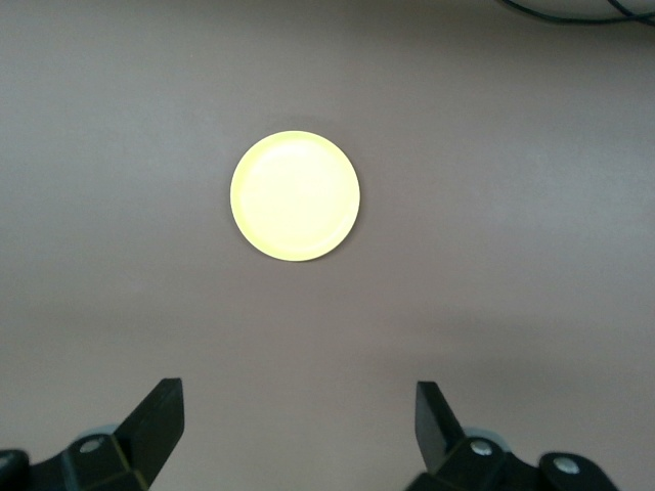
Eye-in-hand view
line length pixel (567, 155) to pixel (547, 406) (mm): 377
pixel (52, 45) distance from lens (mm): 576
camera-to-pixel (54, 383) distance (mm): 615
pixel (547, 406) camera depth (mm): 597
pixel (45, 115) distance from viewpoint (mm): 584
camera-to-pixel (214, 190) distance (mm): 588
